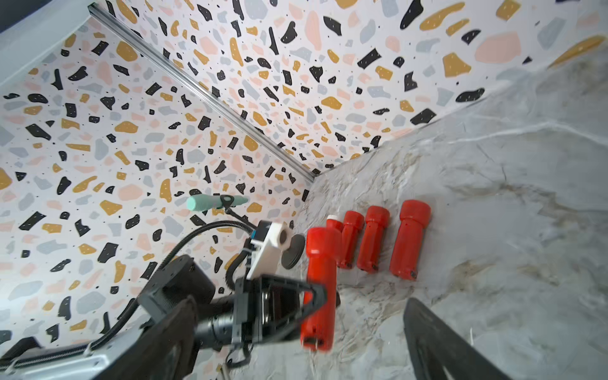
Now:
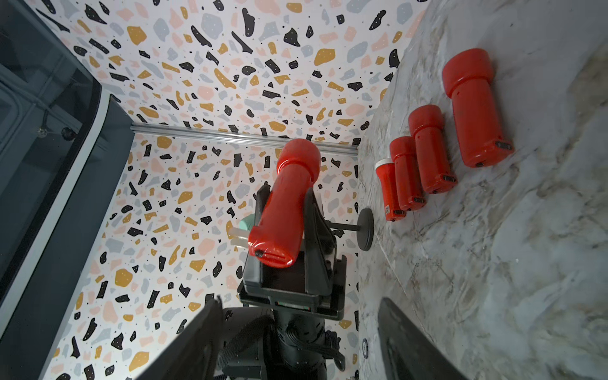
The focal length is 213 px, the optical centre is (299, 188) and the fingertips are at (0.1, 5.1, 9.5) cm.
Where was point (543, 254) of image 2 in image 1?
[403, 347]
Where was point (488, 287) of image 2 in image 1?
[366, 349]
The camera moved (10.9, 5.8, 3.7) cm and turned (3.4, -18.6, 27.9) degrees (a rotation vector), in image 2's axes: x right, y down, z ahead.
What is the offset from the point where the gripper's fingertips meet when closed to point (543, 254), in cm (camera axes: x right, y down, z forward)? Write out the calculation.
Same point in image 1: (403, 347)
Lens distortion: small, but non-square pixels can throw off triangulation
Depth ≈ 17.5 cm
Right of the camera ≈ 20.1 cm
Down from the camera ≈ 5.1 cm
From the fingertips = (right, down, depth) - fingertips = (20.1, 5.1, 17.5) - (0.1, 5.1, 9.5) = (20.0, 0.0, 8.0) cm
Between the fingers? no
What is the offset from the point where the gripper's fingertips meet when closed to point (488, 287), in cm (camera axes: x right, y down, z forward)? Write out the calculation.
Same point in image 1: (366, 349)
Lens distortion: small, but non-square pixels can throw off triangulation
Depth ≈ 22.1 cm
Right of the camera ≈ 19.6 cm
Down from the camera ≈ 9.6 cm
From the fingertips = (right, down, depth) - fingertips = (19.6, 9.6, 22.1) - (0.1, 5.1, 9.5) = (19.5, 4.5, 12.6) cm
Between the fingers? no
